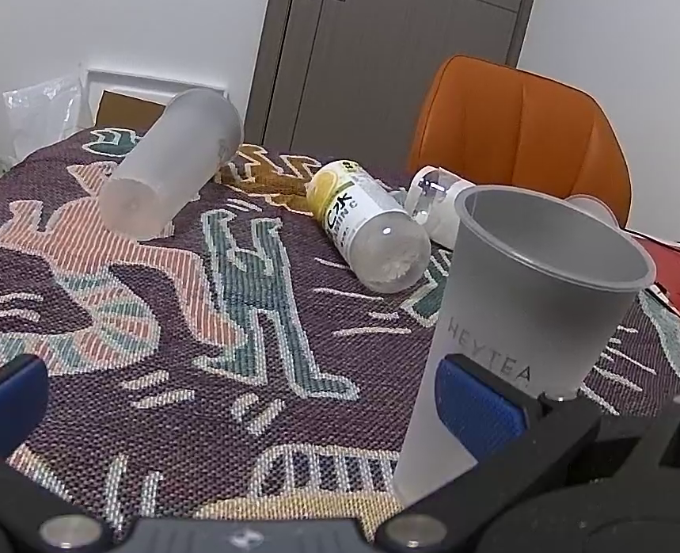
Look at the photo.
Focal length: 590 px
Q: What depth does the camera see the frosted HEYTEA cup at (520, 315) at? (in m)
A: 0.201 metres.
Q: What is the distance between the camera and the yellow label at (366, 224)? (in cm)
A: 43.7 centimetres.
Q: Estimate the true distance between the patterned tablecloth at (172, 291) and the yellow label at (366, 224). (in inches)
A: 5.9 inches.
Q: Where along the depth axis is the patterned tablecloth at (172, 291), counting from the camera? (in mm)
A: 380 millimetres.
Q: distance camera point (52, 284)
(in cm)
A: 34.8 centimetres.
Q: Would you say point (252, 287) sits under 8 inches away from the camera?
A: No.
